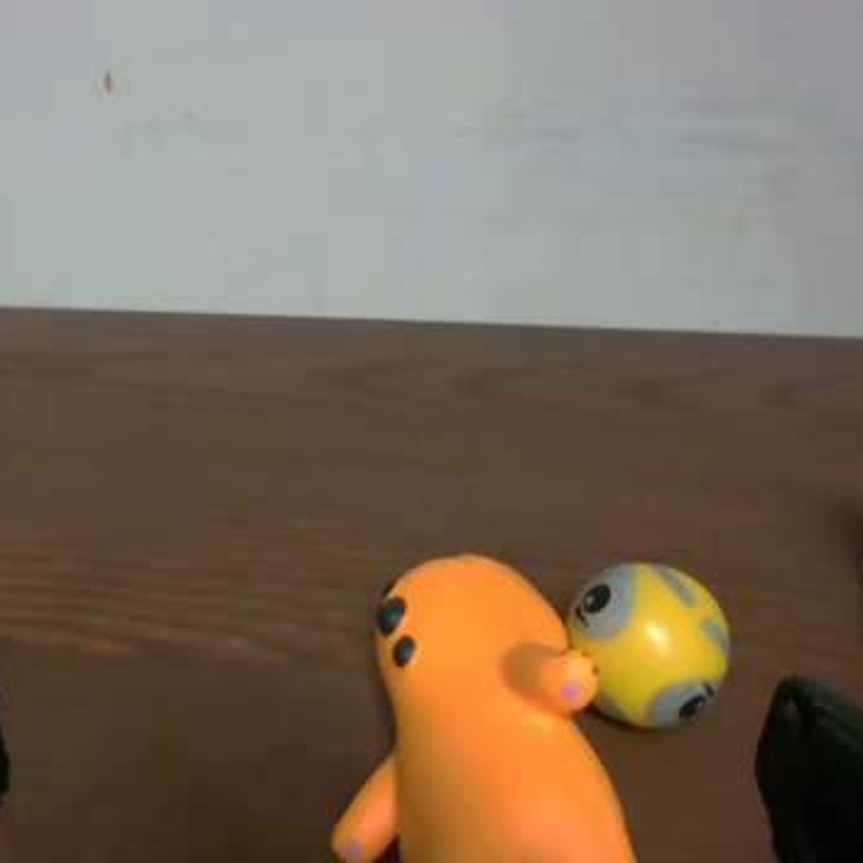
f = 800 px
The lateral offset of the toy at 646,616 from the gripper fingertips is 0.098 m to the right.
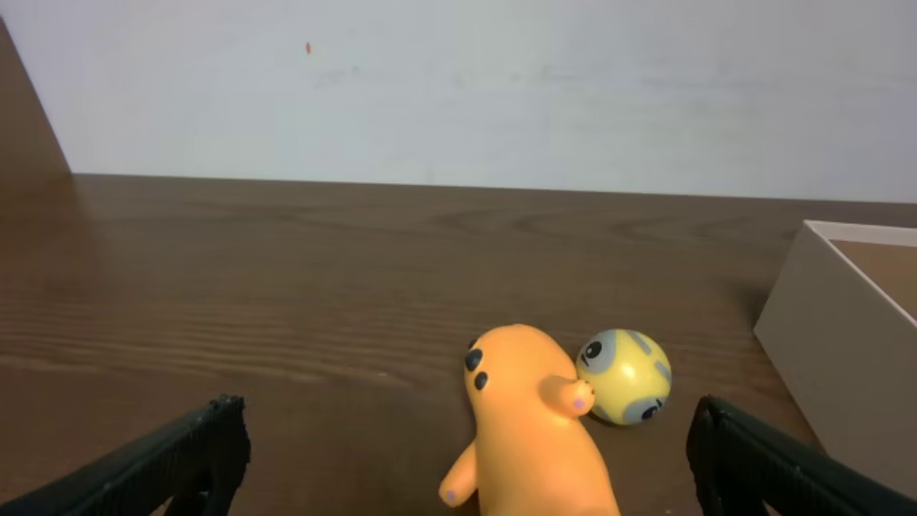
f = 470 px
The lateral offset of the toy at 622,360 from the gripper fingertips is 0.098 m to the right.
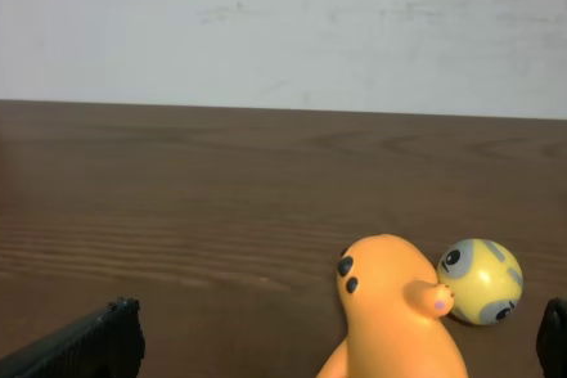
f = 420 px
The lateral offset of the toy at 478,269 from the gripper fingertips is 0.098 m to the right.
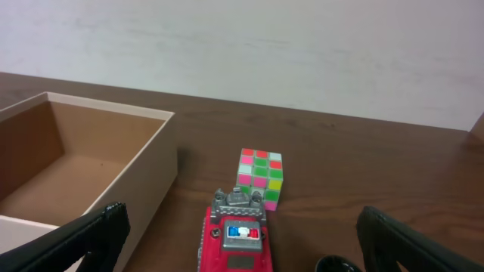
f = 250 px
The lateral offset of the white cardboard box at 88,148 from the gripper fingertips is 0.224 m to the left.
